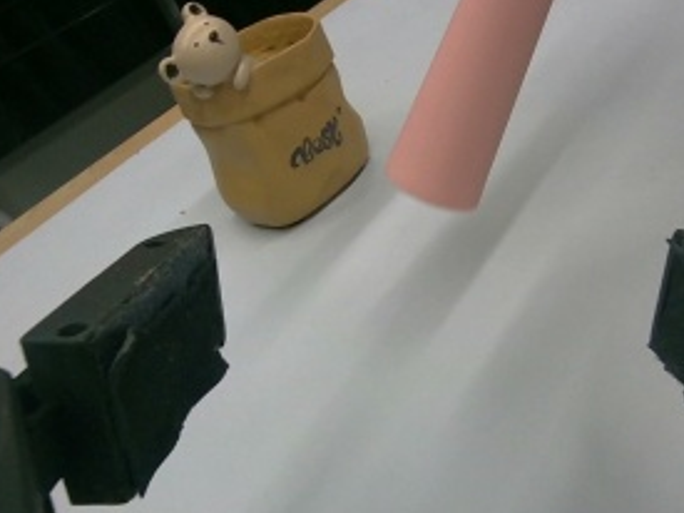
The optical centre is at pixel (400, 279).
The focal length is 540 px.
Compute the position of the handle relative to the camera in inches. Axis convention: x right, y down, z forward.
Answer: (0.8, -2.1, 6.2)
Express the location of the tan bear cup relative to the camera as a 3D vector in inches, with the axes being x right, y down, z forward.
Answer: (-2.3, -2.8, 9.5)
